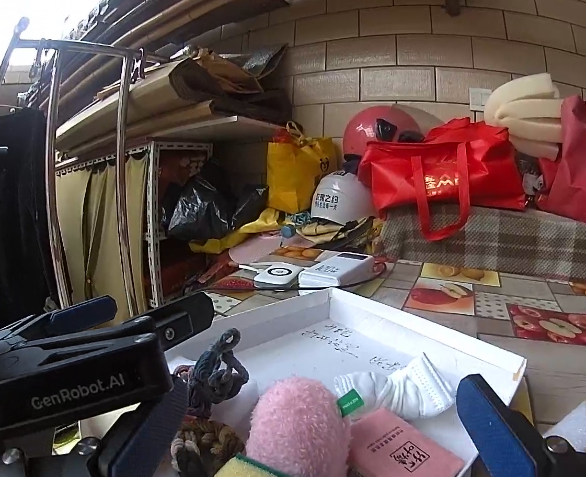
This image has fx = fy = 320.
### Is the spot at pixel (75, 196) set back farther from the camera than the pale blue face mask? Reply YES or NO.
Not in this picture

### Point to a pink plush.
(297, 431)

